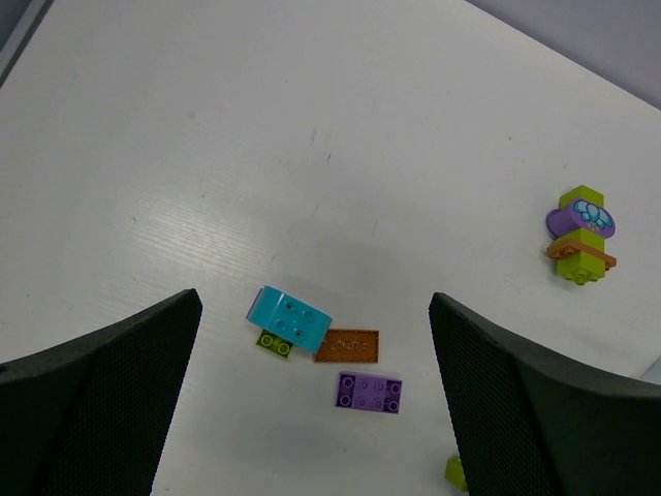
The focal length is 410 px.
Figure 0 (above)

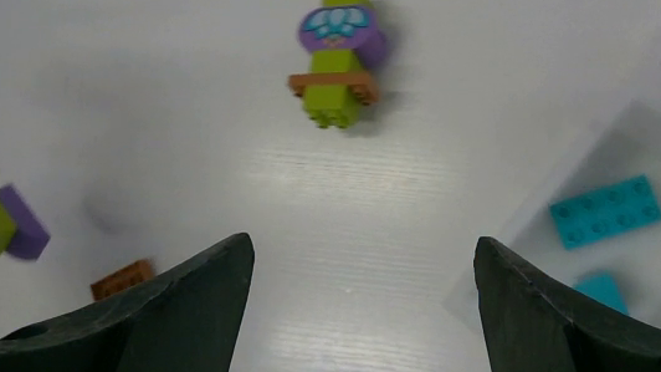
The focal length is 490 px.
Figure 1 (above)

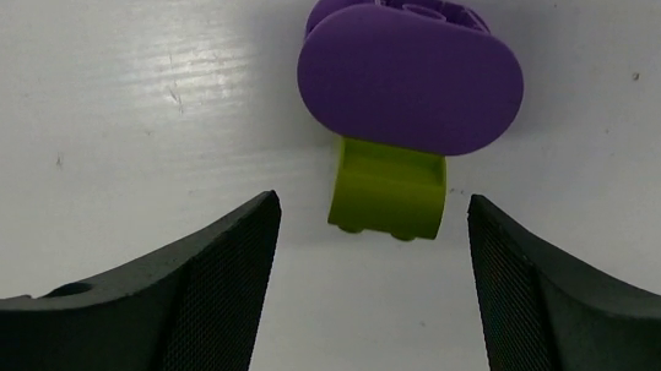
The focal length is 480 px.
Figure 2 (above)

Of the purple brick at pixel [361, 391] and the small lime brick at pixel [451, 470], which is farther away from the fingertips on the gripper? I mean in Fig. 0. the small lime brick
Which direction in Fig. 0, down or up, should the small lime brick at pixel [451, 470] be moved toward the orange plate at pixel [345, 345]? up
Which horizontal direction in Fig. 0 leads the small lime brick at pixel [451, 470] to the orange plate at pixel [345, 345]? left
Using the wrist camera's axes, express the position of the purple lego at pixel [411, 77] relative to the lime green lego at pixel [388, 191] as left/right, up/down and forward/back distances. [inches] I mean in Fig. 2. right: 0.2 in, up: 1.2 in and back: 0.3 in
